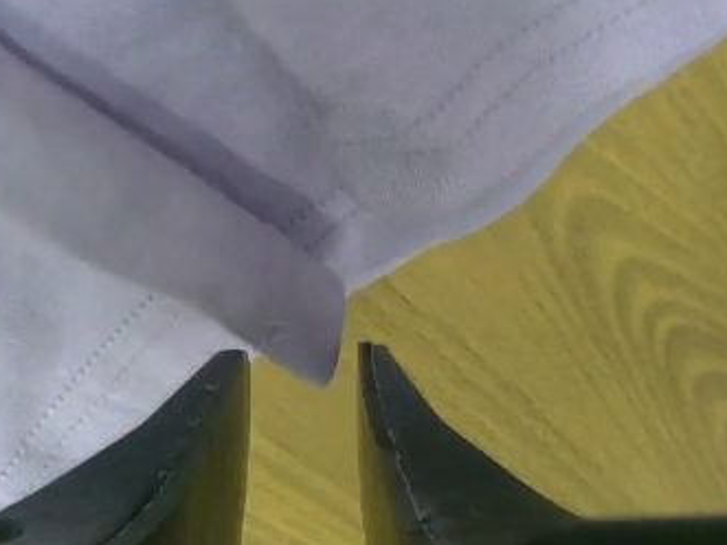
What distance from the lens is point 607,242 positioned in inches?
7.15

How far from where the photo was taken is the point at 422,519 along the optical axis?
7.5 centimetres

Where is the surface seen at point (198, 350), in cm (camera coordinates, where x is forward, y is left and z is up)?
(17.1, 3.3, -1.5)

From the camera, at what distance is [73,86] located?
0.443 ft

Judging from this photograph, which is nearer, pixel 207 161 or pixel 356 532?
pixel 207 161

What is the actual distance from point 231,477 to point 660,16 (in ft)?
0.318

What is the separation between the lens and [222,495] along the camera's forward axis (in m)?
0.119

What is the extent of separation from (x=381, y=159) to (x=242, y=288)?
1.31 inches

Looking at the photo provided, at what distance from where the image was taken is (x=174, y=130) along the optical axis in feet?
0.469

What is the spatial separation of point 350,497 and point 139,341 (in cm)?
8.0

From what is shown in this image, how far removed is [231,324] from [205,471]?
0.054m

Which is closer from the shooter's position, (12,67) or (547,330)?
(12,67)

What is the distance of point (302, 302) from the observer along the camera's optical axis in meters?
0.156

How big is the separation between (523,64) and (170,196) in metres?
0.062

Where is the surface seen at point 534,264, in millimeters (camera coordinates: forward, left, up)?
(182, -35, 2)

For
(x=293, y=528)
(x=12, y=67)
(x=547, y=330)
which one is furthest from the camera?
(x=293, y=528)

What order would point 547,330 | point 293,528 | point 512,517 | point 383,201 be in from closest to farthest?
point 512,517 < point 383,201 < point 547,330 < point 293,528

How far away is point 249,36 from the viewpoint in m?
0.135

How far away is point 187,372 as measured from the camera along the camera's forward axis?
0.175 meters

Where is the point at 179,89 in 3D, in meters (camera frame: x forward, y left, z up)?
(0.139, 0.030, 0.030)

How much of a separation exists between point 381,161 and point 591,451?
0.398ft

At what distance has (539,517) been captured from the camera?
3.02 inches

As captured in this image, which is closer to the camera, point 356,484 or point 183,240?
point 183,240
